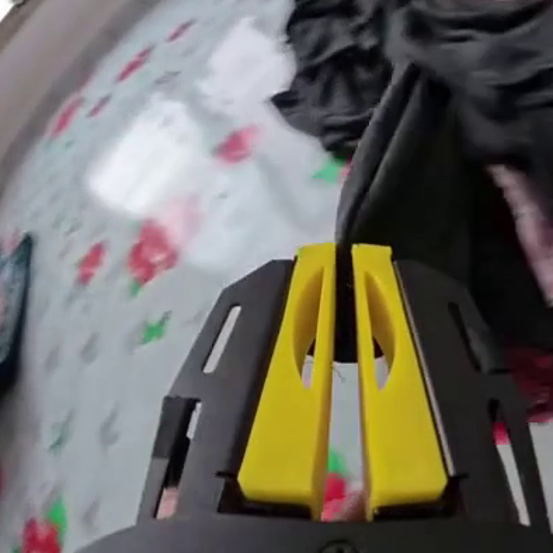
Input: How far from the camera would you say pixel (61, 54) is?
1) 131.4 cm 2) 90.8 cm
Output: 1) 131.4 cm
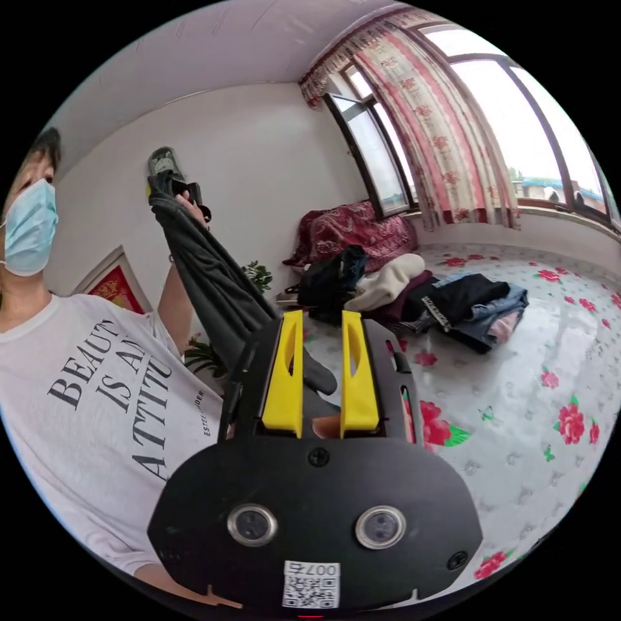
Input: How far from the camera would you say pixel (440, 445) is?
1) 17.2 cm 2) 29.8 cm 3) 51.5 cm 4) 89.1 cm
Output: 2) 29.8 cm
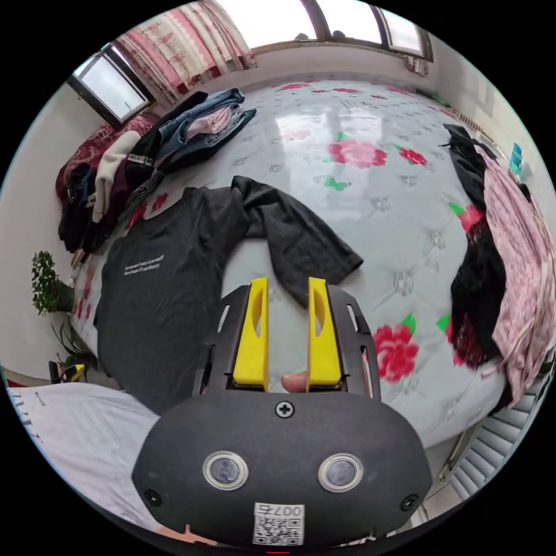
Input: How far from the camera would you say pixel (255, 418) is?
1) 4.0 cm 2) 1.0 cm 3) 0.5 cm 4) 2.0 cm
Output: 1) 4.0 cm
